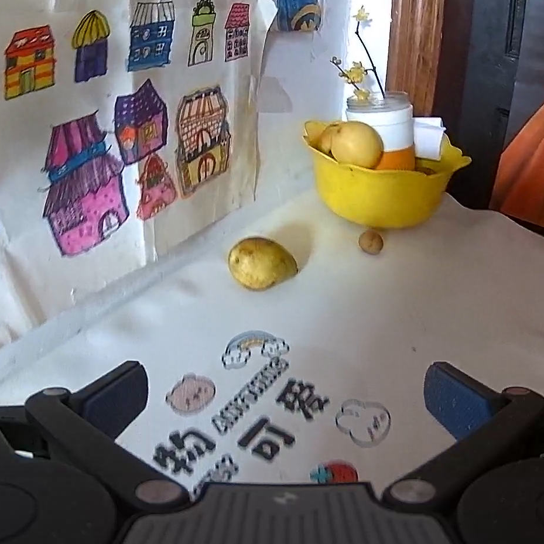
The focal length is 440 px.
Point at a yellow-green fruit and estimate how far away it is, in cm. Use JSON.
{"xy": [260, 262], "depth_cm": 41.0}
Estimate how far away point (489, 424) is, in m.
0.08
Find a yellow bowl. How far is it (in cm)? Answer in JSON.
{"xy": [364, 196], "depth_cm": 49.7}
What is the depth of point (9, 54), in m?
0.22
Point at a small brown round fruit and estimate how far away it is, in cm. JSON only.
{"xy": [370, 241], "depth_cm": 49.3}
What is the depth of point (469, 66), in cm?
71.0
